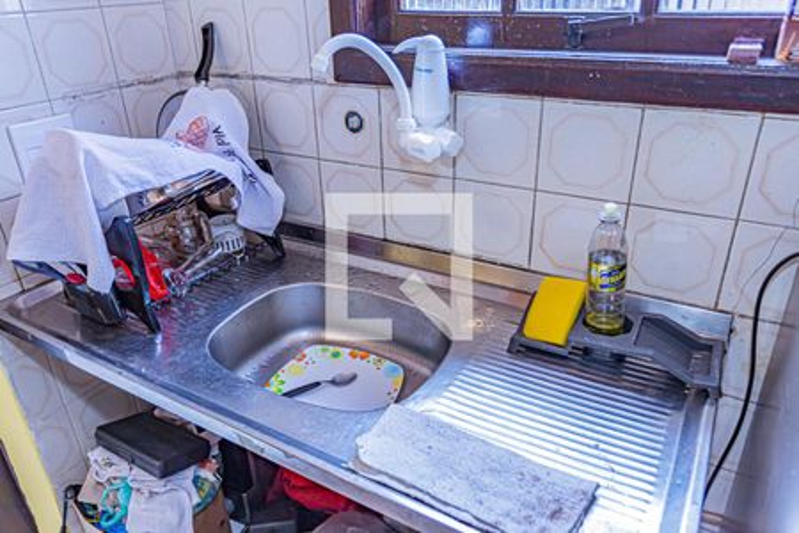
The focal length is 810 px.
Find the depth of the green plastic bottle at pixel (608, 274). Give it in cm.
It's about 120.0 centimeters away.
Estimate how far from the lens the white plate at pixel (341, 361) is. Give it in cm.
Maybe 149.3 centimeters.
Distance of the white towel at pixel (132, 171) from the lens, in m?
Roughly 1.242 meters from the viewpoint.
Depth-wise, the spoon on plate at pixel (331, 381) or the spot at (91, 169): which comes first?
The spot at (91, 169) is nearer.
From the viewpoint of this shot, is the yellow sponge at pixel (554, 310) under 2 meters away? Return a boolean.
true
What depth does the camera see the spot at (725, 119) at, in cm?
That's 113.4 centimeters.
